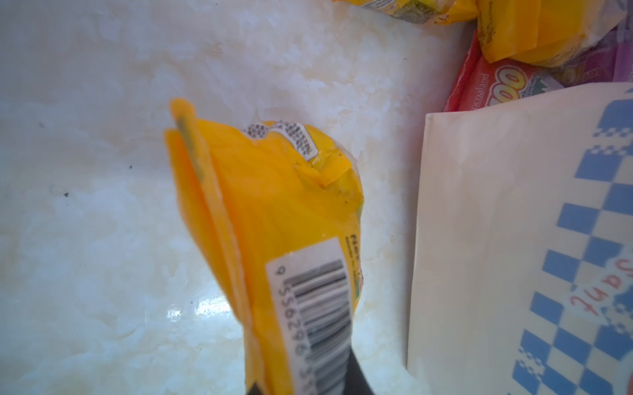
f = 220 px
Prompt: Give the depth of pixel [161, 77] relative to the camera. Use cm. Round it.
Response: 18 centimetres.

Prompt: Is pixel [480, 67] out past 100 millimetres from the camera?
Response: Yes.

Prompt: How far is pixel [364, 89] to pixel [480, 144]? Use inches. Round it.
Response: Approximately 5 inches.

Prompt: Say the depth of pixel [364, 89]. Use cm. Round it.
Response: I'd estimate 23 centimetres.

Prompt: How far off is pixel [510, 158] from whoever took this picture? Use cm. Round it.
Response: The camera is 13 centimetres from pixel [510, 158].

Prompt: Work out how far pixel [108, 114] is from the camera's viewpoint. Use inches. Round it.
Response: I'd estimate 7 inches.

